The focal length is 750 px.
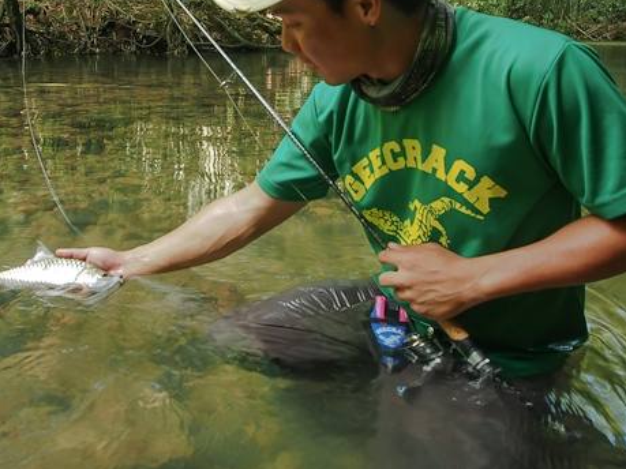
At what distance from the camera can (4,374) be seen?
209 cm

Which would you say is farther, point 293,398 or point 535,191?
point 293,398

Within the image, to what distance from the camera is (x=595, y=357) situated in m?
2.38

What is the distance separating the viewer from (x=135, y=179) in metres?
4.44

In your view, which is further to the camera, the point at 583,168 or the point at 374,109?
the point at 374,109

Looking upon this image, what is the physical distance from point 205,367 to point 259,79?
29.2 ft

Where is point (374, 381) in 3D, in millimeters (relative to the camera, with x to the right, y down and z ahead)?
(162, 394, 2111)

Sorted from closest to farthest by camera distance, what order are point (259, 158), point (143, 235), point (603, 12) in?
point (143, 235)
point (259, 158)
point (603, 12)

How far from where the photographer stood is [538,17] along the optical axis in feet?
118

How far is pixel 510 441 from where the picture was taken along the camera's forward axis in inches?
68.6

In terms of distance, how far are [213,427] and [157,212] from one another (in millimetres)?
2063

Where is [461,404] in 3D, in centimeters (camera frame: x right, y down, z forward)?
(34, 39, 183)

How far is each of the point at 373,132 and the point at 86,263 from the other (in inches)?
41.3

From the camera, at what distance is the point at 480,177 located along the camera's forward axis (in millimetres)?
1629

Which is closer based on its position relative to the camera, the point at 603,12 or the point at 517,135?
the point at 517,135

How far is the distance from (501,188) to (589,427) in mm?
719

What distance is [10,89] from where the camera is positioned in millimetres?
8419

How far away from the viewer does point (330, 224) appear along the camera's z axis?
3.86 m

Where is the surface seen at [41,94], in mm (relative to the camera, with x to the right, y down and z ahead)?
(-3012, -1546, 7991)

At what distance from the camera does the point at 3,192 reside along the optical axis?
3995 millimetres

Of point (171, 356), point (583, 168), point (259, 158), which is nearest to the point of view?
point (583, 168)

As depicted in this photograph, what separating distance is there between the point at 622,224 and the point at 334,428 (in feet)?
2.83

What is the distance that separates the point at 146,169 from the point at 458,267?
3397 millimetres
